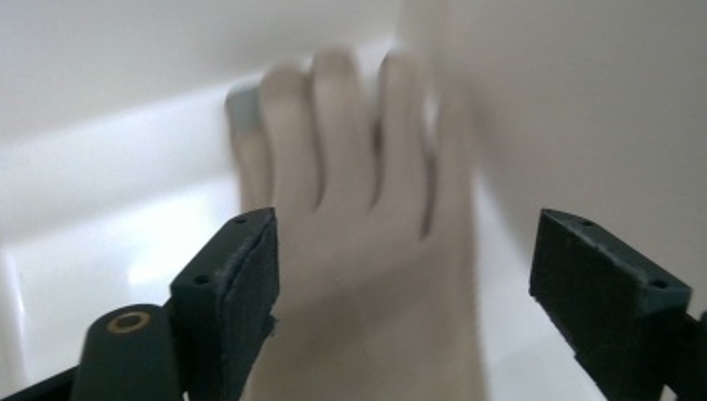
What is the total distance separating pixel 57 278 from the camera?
6.97 inches

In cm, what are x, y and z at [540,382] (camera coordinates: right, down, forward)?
(9.0, 8.7, 19.0)

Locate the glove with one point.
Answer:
(367,268)

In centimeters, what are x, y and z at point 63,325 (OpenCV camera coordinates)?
(-11.8, 5.1, 17.0)

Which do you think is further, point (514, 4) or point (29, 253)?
point (514, 4)

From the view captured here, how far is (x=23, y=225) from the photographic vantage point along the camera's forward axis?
0.184 m

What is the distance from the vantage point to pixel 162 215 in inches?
7.55

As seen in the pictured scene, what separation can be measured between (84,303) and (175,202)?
0.055 m

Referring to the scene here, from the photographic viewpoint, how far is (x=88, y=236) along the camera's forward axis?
0.184 metres

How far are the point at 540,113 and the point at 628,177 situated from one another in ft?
0.186

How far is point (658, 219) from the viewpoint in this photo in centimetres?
19.4

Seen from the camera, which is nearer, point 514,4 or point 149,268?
point 149,268

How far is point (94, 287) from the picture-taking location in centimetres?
17.6

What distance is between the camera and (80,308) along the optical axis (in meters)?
0.173

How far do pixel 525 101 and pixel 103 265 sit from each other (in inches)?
8.92

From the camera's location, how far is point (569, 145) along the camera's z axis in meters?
0.221

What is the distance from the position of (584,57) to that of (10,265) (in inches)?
11.16

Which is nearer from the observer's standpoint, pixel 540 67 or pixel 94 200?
pixel 94 200
